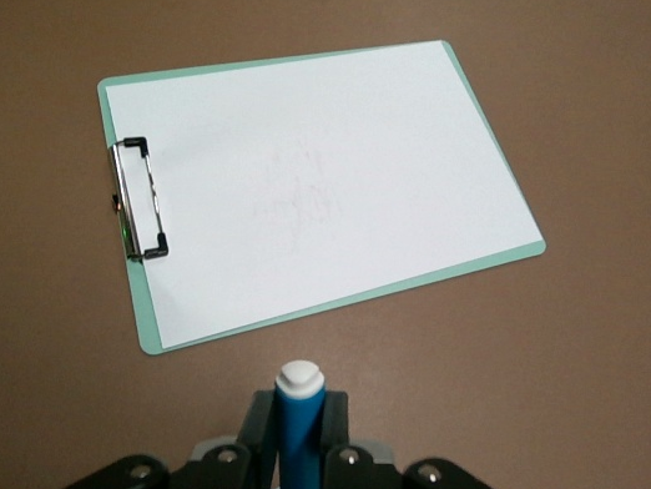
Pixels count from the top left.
The range from the camera to pixel <241, 162> is 36.7 centimeters.
Comparing how far pixel <468, 352> and pixel <111, 31> are from the camera, the farther is pixel <111, 31>.
In this image, the depth of pixel <247, 71> is roughly 40.1 centimeters.
Pixel <433, 394> appears at a camera distance of 32.3 centimeters.
From the camera's viewpoint, the closer of pixel <53, 218> and pixel <256, 33> is pixel <53, 218>.
A straight line from pixel <53, 218> to pixel <256, 33> would be 22.8 centimeters long.
